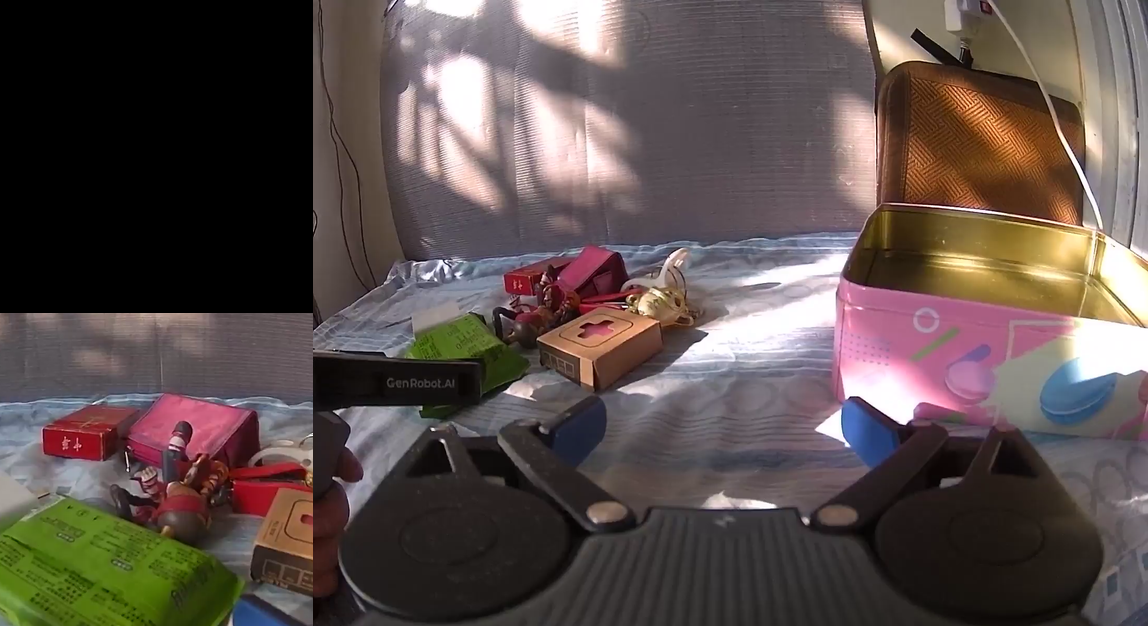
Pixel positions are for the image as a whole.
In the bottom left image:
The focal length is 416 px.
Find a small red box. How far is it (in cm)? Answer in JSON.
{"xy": [82, 437], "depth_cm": 32.5}
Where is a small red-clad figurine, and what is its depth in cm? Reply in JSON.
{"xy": [176, 494], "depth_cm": 23.8}
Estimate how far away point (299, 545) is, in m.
0.19
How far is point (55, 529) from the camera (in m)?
0.20
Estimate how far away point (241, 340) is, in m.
0.38
